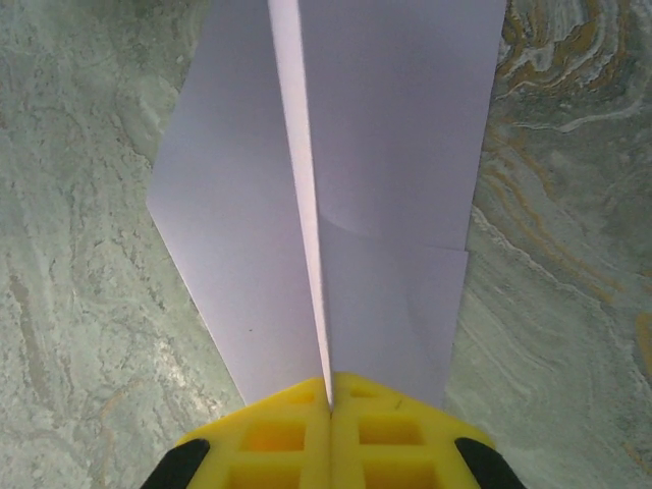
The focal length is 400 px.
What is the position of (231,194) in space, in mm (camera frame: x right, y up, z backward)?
(-29, 16, -122)

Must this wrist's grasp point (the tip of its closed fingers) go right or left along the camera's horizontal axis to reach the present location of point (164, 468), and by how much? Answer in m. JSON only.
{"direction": "left", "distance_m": 0.025}

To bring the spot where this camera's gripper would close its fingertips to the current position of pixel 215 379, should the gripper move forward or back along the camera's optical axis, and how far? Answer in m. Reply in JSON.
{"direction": "forward", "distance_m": 0.018}

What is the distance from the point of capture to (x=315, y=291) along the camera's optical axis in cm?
11.0

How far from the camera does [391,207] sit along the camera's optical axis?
110 millimetres

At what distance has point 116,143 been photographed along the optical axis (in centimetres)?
13.5

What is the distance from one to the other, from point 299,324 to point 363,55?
0.270ft

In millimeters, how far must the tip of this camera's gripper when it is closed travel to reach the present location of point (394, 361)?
20

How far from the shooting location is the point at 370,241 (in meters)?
0.109

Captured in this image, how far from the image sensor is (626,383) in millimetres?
90

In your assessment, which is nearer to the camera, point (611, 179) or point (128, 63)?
point (611, 179)

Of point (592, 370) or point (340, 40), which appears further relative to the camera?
point (340, 40)

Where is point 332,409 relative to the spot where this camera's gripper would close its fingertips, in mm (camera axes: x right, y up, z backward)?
(0, 5, 19)

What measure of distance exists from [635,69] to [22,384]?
199 millimetres

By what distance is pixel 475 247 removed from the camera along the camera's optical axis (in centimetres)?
10.3

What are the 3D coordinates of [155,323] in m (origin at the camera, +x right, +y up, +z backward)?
(-0.052, -0.024, -0.119)

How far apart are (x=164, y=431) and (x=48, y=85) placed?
0.432ft

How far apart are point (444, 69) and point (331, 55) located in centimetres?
3.5

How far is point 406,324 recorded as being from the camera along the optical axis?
0.338ft

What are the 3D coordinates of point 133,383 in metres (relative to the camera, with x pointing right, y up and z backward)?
(-0.057, -0.041, -0.116)

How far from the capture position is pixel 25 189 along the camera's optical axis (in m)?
0.140

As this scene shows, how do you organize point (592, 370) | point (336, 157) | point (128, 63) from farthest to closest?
point (128, 63) → point (336, 157) → point (592, 370)

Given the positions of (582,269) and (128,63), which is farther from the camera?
(128,63)

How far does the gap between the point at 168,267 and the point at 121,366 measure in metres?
0.032

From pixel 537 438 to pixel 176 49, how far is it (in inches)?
6.25

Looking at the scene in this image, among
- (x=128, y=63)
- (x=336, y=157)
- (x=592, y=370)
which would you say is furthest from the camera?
(x=128, y=63)

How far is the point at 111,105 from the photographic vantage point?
139mm
